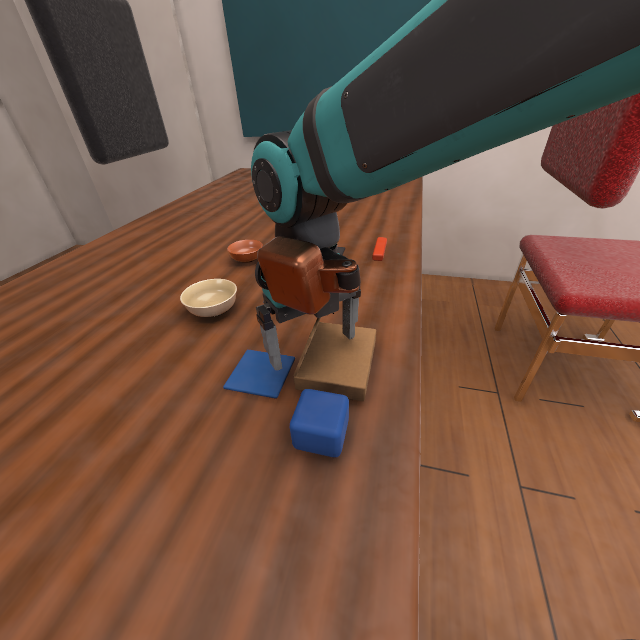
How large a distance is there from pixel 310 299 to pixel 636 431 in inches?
61.50

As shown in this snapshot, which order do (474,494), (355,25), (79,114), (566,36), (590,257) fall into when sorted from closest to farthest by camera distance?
(566,36) < (474,494) < (590,257) < (79,114) < (355,25)

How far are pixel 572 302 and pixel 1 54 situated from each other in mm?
3480

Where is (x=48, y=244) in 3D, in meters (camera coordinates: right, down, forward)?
(-2.277, -0.633, 2.669)

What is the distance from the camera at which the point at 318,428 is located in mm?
347

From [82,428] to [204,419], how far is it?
0.159 metres

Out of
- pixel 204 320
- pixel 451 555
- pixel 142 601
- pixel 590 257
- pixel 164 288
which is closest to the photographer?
pixel 142 601

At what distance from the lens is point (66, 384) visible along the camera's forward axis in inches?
18.93

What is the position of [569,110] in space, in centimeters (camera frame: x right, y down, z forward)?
(11.0, -9.3, 14.1)

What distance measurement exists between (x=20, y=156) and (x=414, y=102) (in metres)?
3.403

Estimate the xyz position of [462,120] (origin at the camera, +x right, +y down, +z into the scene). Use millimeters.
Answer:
(72, -101, 162)

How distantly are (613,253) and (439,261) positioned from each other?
98.3 cm

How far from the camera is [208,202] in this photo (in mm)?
1213

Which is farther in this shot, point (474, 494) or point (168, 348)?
point (474, 494)

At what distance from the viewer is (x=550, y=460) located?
3.690ft

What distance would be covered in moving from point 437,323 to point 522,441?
0.736 meters

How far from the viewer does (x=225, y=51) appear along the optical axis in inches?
68.85

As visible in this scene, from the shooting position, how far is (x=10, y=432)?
0.416 m

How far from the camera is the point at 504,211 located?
1867 mm

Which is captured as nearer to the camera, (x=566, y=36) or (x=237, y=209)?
(x=566, y=36)

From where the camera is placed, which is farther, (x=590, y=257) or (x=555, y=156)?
(x=590, y=257)

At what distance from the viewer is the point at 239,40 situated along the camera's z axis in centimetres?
167.1

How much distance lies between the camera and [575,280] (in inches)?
42.47
